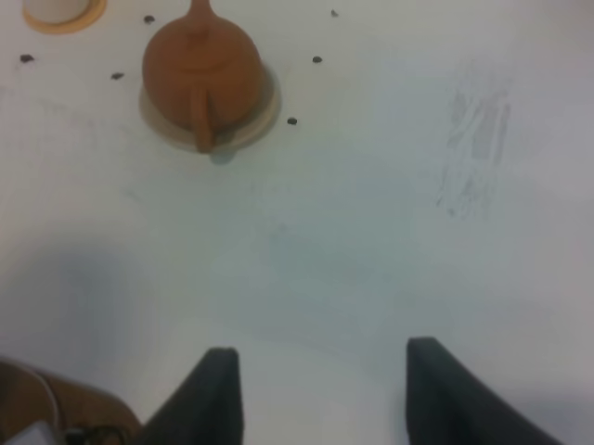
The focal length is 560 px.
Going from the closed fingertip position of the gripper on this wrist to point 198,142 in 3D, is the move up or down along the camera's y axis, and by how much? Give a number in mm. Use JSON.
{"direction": "up", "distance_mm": 88}

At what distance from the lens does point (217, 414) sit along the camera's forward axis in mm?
94

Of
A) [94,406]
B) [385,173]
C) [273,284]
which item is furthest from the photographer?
[385,173]

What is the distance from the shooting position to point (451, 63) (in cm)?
48.3

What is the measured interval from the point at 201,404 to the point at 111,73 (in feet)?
1.42

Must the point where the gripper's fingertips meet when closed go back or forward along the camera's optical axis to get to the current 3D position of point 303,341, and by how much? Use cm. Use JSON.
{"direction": "forward", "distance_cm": 24.0}

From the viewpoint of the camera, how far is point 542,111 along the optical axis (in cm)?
45.8

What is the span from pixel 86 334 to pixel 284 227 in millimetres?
147

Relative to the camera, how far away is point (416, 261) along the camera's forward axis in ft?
1.28

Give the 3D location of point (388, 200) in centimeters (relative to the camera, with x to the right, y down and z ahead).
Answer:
(6.5, -1.7, 41.4)

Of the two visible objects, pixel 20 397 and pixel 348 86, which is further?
pixel 348 86

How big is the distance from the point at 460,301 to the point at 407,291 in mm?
35

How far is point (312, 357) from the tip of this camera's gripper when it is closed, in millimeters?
241

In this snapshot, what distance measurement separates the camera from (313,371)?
1.152 ft

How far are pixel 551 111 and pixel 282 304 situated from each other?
0.27m

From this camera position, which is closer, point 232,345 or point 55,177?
point 232,345

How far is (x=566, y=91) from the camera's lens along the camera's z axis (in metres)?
0.47

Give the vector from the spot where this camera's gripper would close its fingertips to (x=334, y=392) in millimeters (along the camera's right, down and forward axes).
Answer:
(19, 73, 225)

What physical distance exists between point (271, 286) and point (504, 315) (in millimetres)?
154

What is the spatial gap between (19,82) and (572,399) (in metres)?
0.47

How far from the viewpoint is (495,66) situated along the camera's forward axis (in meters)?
0.48

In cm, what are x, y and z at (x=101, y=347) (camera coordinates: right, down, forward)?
(-12.4, 7.7, 35.8)

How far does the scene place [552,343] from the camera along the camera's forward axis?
36.2 centimetres

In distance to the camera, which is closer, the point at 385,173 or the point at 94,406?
the point at 94,406

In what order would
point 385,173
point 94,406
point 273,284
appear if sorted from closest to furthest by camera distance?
point 94,406 → point 273,284 → point 385,173

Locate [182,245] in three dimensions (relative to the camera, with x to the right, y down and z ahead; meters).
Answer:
(-0.082, 0.015, 0.394)

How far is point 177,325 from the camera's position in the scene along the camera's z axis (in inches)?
14.35
